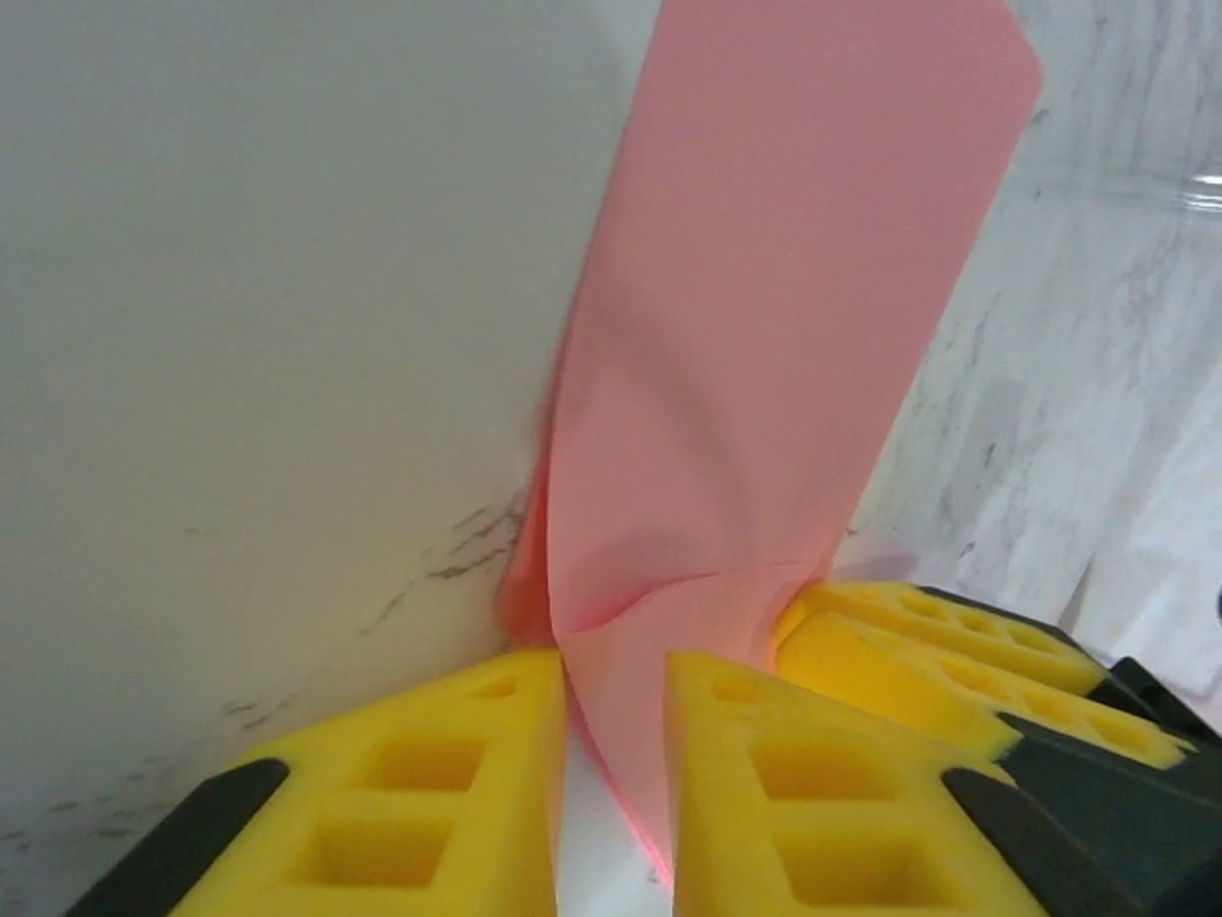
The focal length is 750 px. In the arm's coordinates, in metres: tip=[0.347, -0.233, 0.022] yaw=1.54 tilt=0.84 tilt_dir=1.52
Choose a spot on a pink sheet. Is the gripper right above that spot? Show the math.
Pink sheet: at (816, 148)
Where the gripper would land: (560, 648)
Offset right in the image ≈ 0.050 m
Offset up in the image ≈ 0.058 m
Image right, in the arm's axes = (cos(yaw), sin(yaw)) = (cos(1.54), sin(1.54)) = (0.031, 1.000)
Image up, in the arm's axes = (-sin(yaw), cos(yaw)) = (-1.000, 0.031)
Move = offset right · image right + offset up · image up = 0.050 · (0.031, 1.000) + 0.058 · (-1.000, 0.031) = (-0.056, 0.052) m
New position = tip + move = (0.347, -0.233) + (-0.056, 0.052) = (0.291, -0.181) m
Distance to move = √((-0.056)² + 0.052²) = 0.076 m
Lined up (within 0.02 m)? 0.076 ≥ 0.02, so no
